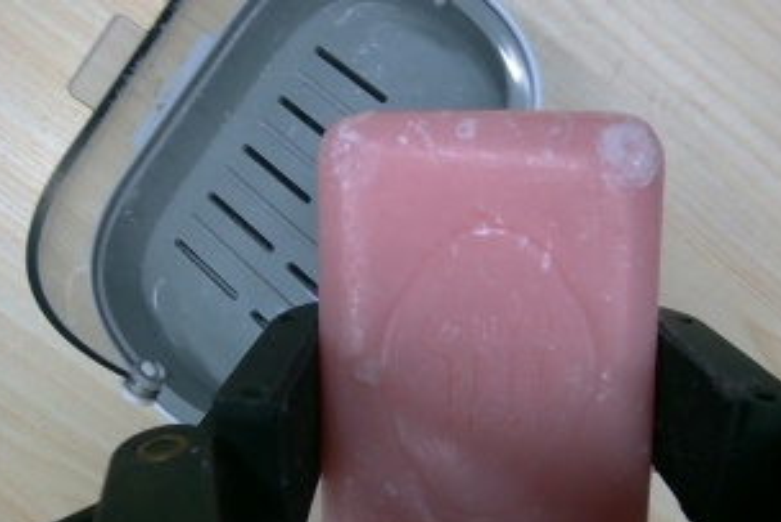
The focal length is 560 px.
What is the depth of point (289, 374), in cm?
7.6
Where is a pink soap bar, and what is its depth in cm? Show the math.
Pixel: (489, 209)
Edge pixels: (323, 350), (654, 357)
Size in the image = √((654 − 323)² + (357 − 350)²) = 331 px
Real size ≈ 4.9 cm
Depth = focal length × real size / size in the image = 560 × 4.9 / 331 = 8.3 cm
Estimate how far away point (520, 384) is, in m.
0.081
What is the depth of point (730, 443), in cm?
7.0
